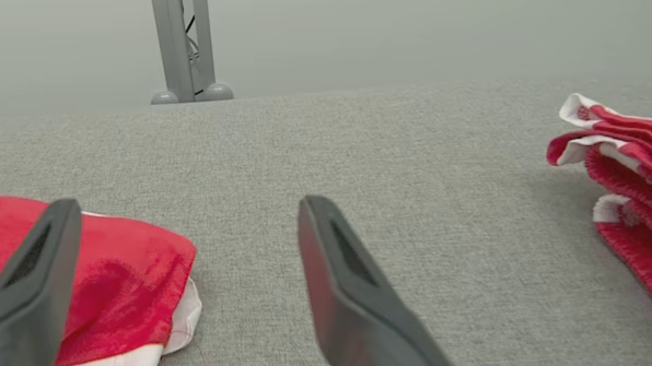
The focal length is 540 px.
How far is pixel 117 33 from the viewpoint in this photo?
2.107 ft

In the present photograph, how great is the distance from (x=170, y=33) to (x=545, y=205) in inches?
20.01

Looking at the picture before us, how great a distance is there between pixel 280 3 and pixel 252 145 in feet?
1.226

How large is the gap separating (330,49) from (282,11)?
0.267 ft

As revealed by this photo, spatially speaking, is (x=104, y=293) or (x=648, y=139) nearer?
(x=104, y=293)

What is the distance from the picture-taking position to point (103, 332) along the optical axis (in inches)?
7.71

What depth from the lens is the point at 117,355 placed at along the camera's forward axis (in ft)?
0.629

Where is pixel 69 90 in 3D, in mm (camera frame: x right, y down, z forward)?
(-346, -127, 672)

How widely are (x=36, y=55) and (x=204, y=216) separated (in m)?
0.509

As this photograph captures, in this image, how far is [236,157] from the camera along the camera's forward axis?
1.097 feet

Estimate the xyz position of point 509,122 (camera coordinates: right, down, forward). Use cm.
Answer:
(11.0, -3.8, 37.9)

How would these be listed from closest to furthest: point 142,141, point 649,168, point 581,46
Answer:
point 649,168
point 142,141
point 581,46

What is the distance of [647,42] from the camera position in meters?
0.768

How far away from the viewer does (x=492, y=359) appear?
22.5 centimetres

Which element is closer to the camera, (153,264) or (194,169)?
(153,264)

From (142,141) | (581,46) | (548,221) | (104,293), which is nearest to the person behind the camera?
(104,293)

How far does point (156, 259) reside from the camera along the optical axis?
0.681 feet

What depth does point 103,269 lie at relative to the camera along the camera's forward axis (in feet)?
0.637

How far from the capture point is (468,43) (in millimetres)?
734

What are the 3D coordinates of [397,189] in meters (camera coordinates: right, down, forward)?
(0.035, 0.003, 0.310)

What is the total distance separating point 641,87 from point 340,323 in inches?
16.25

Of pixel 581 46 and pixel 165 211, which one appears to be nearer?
pixel 165 211

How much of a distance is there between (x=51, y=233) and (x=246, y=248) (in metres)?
0.179
